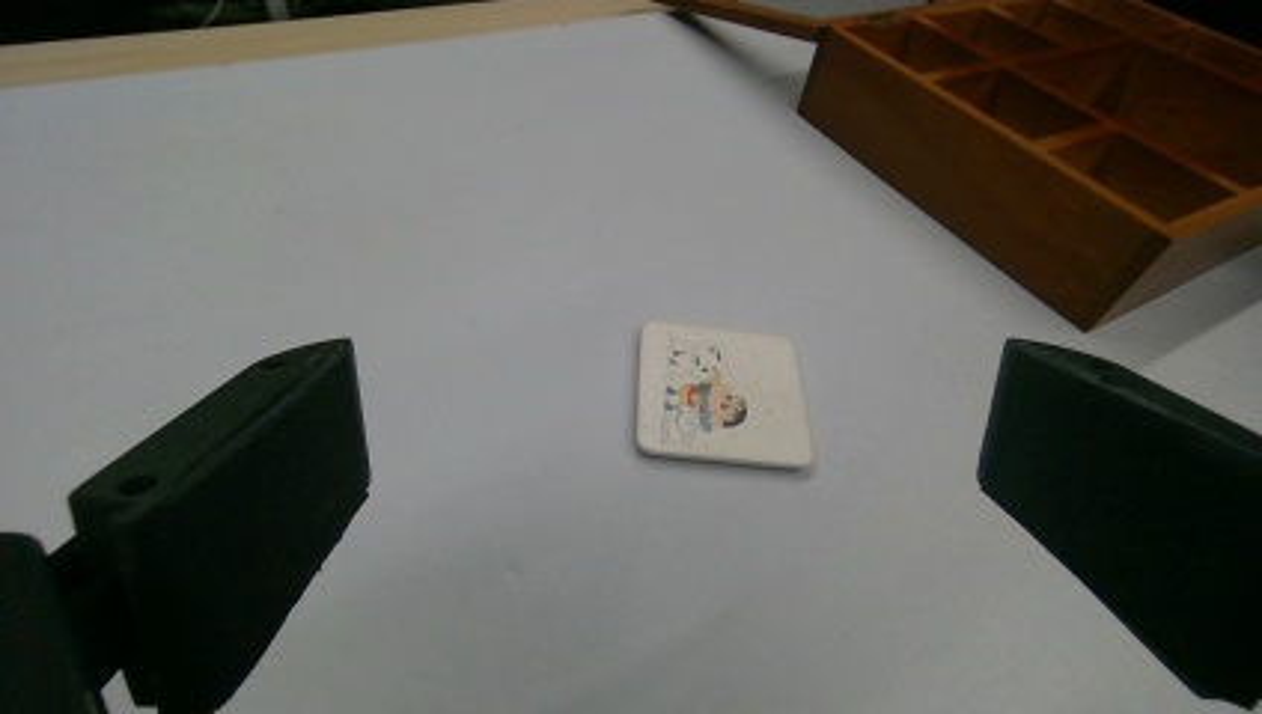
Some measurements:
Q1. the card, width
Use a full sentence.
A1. The card measures 2.2 in across.

